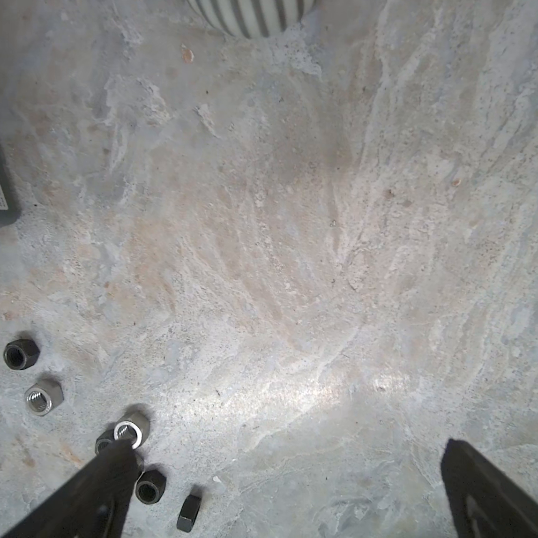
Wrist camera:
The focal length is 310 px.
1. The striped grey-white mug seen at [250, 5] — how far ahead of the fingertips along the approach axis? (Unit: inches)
The striped grey-white mug seen at [250, 5] is 5.7 in ahead.
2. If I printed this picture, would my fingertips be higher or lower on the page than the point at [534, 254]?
In the picture, the fingertips appear lower than the point at [534, 254].
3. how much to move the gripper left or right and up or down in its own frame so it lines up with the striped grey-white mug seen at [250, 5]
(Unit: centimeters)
Aligning the claw with the striped grey-white mug seen at [250, 5] in the gripper's own frame takes 1.6 cm to the left and 13.2 cm up.
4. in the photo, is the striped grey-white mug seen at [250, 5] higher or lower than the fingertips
The striped grey-white mug seen at [250, 5] is higher in the photo.
